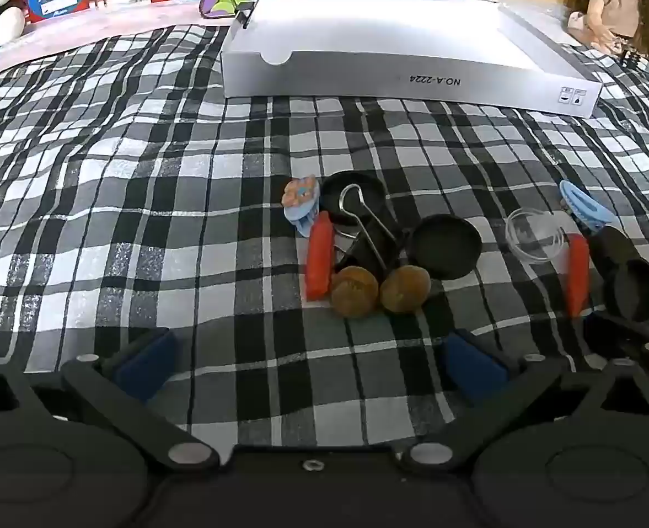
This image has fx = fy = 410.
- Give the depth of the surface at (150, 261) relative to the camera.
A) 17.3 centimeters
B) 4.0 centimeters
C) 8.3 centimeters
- A) 17.3 centimeters
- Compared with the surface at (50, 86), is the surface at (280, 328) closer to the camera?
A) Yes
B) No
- A) Yes
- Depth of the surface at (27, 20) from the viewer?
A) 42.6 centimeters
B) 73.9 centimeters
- A) 42.6 centimeters
